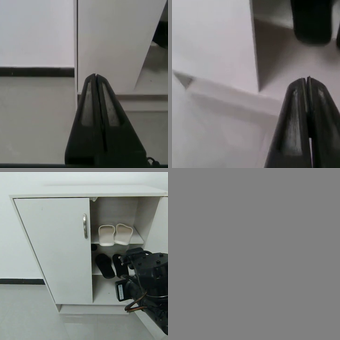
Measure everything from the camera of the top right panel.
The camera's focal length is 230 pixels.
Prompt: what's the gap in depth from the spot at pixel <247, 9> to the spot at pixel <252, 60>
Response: 15 centimetres.

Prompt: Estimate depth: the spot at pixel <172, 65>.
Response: 75 centimetres.

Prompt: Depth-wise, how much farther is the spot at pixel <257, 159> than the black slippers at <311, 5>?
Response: 19 centimetres.

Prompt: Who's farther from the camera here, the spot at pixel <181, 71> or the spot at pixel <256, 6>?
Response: The spot at pixel <181, 71>.

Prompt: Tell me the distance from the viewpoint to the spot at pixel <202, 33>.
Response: 54 centimetres.

